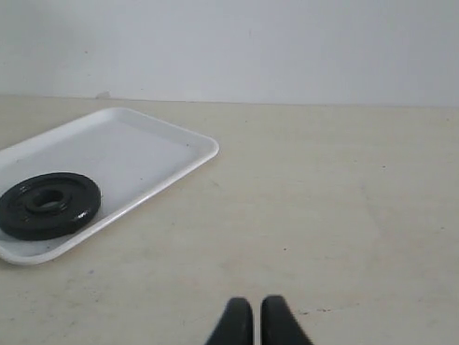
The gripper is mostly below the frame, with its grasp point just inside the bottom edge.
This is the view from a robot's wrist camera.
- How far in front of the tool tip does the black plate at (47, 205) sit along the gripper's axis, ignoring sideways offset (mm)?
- 320 mm.
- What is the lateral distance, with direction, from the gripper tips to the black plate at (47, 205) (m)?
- Left: 0.200 m.
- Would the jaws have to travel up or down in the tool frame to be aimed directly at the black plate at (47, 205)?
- Down.
